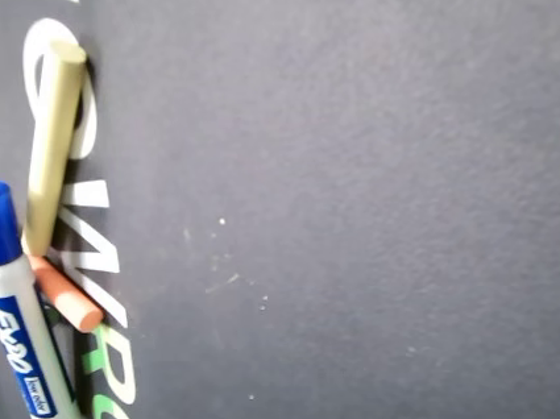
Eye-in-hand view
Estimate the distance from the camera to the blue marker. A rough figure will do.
~16cm
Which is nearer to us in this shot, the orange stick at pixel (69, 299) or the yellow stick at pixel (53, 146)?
The yellow stick
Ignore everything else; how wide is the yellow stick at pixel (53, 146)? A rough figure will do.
~1cm
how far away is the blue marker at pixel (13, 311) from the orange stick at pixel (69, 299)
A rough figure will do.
~2cm
